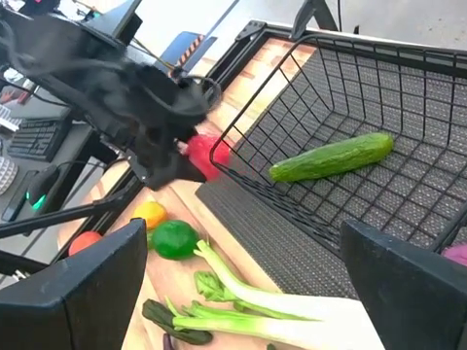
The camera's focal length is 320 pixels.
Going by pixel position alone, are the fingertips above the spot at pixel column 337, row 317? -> Yes.
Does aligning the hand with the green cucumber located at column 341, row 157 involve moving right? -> yes
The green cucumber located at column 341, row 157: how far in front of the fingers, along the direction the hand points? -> 30.9 cm along the approach axis.
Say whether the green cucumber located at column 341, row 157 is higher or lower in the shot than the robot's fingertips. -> The green cucumber located at column 341, row 157 is higher in the shot.
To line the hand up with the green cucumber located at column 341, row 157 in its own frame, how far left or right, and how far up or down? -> Move the gripper 15.3 cm to the right and 6.7 cm down.
